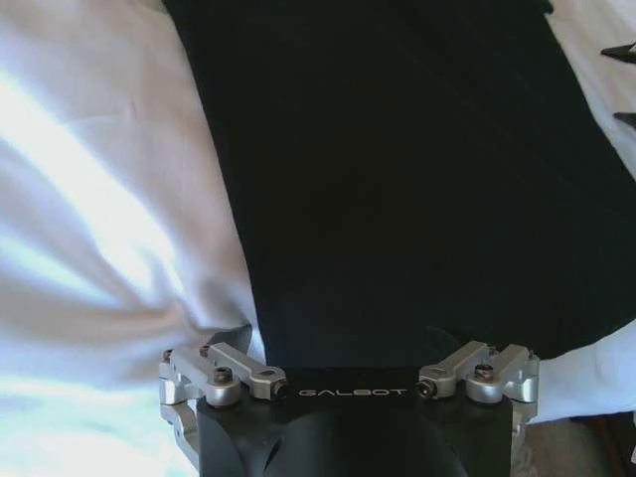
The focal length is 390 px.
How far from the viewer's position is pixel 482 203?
301 millimetres

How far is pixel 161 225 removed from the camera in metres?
0.18

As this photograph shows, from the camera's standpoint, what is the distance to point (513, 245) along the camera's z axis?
29.9cm

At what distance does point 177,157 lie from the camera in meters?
0.19

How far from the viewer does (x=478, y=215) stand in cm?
29.6

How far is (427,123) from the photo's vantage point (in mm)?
302

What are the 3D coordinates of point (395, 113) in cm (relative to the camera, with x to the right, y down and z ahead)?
(5.6, -9.5, 28.8)

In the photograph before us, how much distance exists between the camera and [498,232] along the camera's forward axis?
29.8 centimetres

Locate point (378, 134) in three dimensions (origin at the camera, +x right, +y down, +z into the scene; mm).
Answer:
(41, -76, 273)

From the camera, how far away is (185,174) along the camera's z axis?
0.19 m

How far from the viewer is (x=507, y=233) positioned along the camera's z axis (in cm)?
30.1
